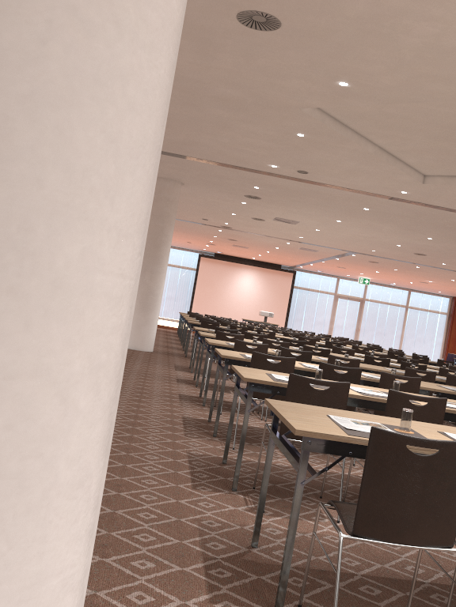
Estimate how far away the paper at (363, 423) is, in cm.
352.9
